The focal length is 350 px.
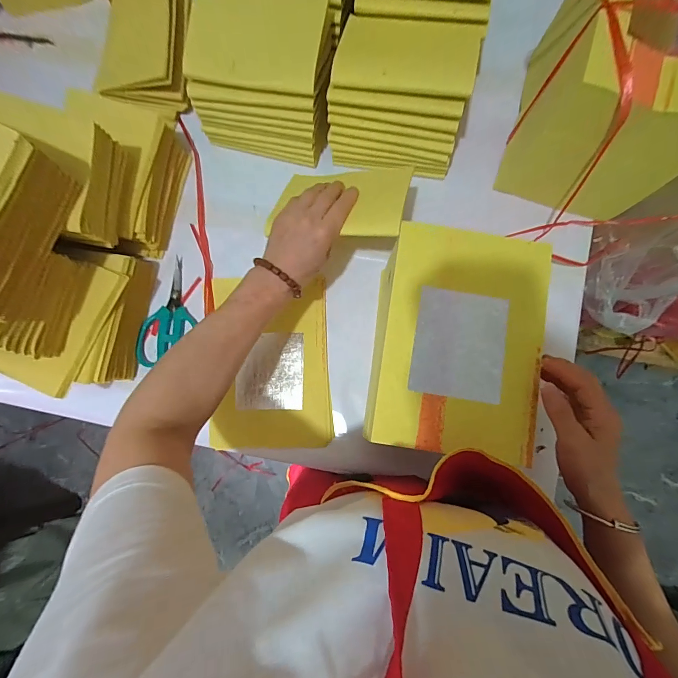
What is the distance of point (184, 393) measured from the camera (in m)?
0.302

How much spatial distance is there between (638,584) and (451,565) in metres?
0.220

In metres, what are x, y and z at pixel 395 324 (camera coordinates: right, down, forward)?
(0.056, -0.013, 0.349)

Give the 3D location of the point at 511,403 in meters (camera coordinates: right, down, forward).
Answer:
(0.168, 0.064, 0.334)

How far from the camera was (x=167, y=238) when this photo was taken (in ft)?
1.706

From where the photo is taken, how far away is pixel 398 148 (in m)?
0.483

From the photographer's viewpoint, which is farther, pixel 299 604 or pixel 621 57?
pixel 621 57

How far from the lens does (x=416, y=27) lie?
44.8 cm

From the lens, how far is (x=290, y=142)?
0.502 metres

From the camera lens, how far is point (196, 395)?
310mm

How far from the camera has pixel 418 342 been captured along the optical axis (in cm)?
35.0

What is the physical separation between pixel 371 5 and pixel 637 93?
1.071 feet

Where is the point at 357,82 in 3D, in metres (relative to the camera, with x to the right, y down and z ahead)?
(0.022, -0.292, 0.430)

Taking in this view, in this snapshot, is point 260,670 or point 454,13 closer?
point 260,670

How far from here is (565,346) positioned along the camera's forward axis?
1.537 feet

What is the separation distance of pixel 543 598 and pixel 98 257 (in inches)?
21.55

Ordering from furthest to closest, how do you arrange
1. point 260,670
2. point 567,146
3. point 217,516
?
point 217,516
point 567,146
point 260,670

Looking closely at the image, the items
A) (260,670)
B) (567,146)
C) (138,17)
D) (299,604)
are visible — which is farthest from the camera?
(138,17)

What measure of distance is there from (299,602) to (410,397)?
202 mm

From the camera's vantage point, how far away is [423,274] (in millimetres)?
356

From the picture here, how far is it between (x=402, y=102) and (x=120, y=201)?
36.1 centimetres

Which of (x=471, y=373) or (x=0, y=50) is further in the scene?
(x=0, y=50)

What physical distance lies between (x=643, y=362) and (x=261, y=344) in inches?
58.77
